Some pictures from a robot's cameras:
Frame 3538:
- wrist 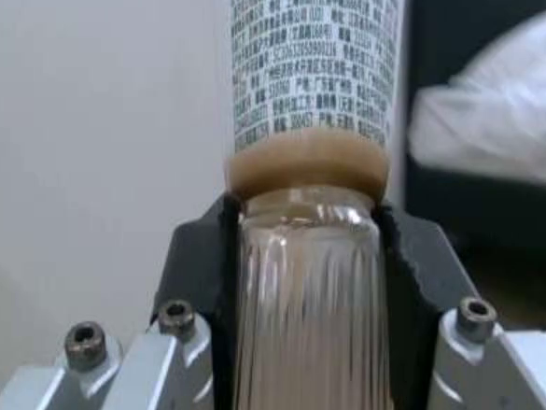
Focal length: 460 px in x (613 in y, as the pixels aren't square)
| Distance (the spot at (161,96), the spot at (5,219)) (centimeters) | 40.4 |
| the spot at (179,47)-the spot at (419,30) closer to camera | spot at (179,47) |
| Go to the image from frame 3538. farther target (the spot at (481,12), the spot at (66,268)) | spot at (481,12) |
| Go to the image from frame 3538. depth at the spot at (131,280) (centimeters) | 111.4 |
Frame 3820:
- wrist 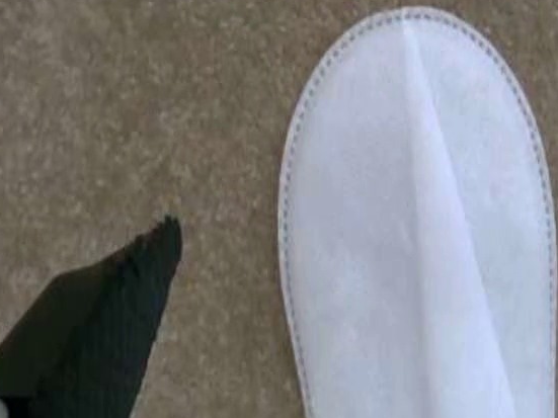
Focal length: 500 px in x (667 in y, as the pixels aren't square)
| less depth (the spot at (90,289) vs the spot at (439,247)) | spot at (90,289) |
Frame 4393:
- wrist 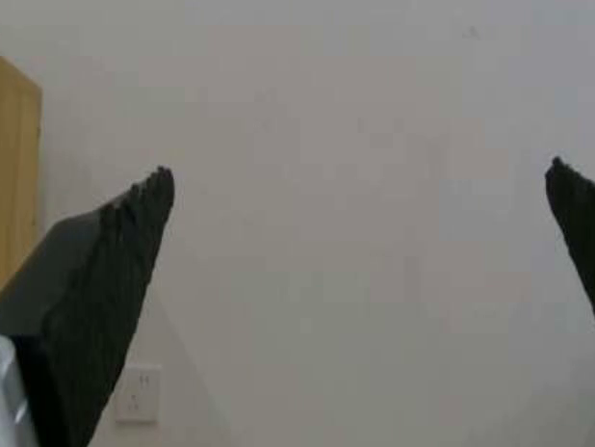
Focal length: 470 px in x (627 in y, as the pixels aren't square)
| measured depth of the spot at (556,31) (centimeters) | 113.7 |
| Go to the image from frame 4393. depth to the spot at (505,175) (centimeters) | 113.5 |
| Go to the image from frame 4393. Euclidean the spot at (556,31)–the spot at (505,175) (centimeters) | 31.5 |
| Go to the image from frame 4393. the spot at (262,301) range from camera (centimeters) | 105.8 |
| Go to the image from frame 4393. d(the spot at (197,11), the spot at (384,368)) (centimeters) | 73.7 |
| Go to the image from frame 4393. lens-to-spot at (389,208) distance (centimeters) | 109.3 |
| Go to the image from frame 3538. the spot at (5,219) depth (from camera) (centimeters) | 96.3 |
